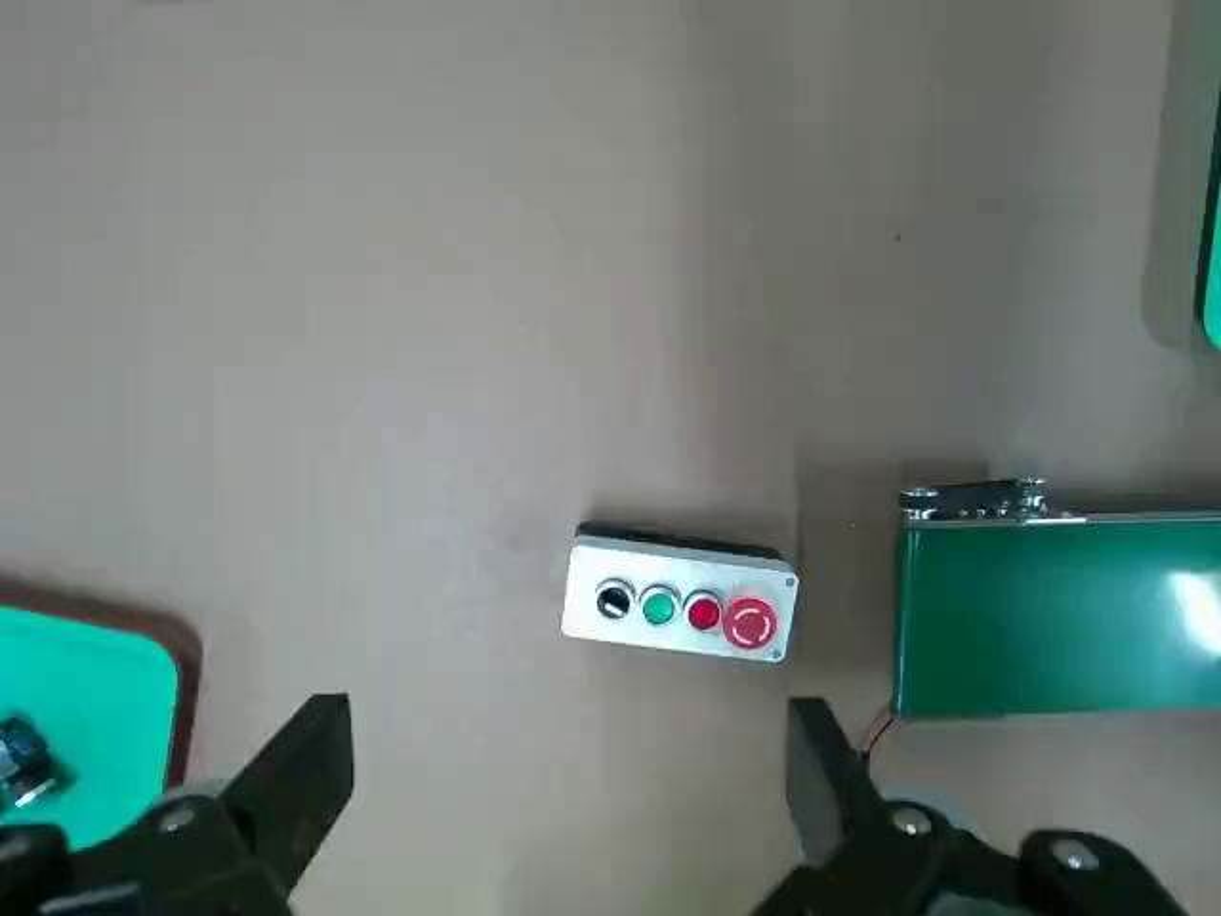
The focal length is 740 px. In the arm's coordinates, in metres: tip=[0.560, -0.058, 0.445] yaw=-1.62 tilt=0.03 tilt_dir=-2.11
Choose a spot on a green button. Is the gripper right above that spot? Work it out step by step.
Green button: pixel (659, 605)
Going straight down, the gripper lands at: (596, 452)
Gap right in the picture ≈ 0.044 m
Gap up in the picture ≈ -0.105 m
Picture right, in the arm's axes = (cos(yaw), sin(yaw)) = (cos(-1.62), sin(-1.62)) = (-0.049, -0.999)
Picture up, in the arm's axes = (-sin(yaw), cos(yaw)) = (0.999, -0.049)
Move = gap right × picture right + gap up × picture up = 0.044 × (-0.049, -0.999) + (-0.105) × (0.999, -0.049) = (-0.107, -0.039) m
Target = tip + move = (0.560, -0.058) + (-0.107, -0.039) = (0.453, -0.097) m
Distance to move = √((-0.107)² + (-0.039)²) = 0.114 m
Lined up (within 0.02 m)? 0.114 ≥ 0.02, so no
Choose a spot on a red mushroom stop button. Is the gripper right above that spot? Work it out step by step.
Red mushroom stop button: pixel (748, 624)
Going straight down, the gripper lands at: (596, 452)
Gap right in the picture ≈ 0.109 m
Gap up in the picture ≈ -0.117 m
Picture right, in the arm's axes = (cos(yaw), sin(yaw)) = (cos(-1.62), sin(-1.62)) = (-0.049, -0.999)
Picture up, in the arm's axes = (-sin(yaw), cos(yaw)) = (0.999, -0.049)
Move = gap right × picture right + gap up × picture up = 0.109 × (-0.049, -0.999) + (-0.117) × (0.999, -0.049) = (-0.122, -0.103) m
Target = tip + move = (0.560, -0.058) + (-0.122, -0.103) = (0.438, -0.161) m
Distance to move = √((-0.122)² + (-0.103)²) = 0.160 m
Lined up (within 0.02 m)? 0.160 ≥ 0.02, so no
